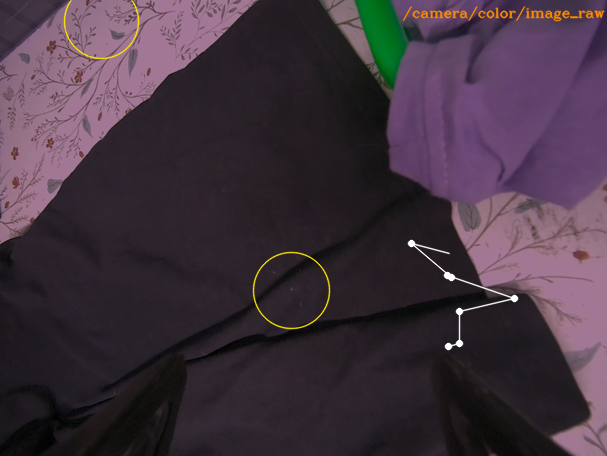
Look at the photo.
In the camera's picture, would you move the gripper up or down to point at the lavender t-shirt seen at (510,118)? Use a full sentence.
For pointing at the lavender t-shirt seen at (510,118), the required shift in the wrist image is up.
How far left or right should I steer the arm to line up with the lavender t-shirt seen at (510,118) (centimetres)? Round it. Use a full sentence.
The lateral shift required before the jaws line up with the lavender t-shirt seen at (510,118) is 6 centimetres to the right.
